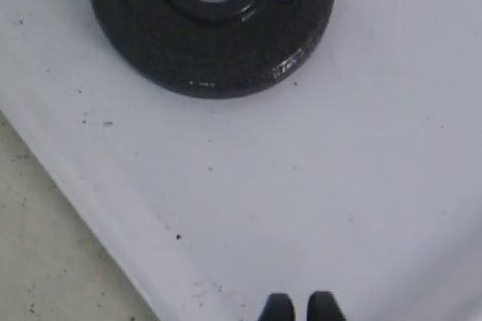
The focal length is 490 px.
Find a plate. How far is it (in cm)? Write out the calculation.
Position in the image: (212, 31)
Opposite edges: (106, 37), (321, 37)
Span in the image = 321 − 106 = 215 px
Real span ≈ 8.0 cm
Depth = focal length × real span ÷ span in the image = 490 × 8.0 ÷ 215 = 18.2 cm
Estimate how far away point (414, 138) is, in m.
0.198
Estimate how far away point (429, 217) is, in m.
0.194
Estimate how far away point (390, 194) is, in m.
0.194
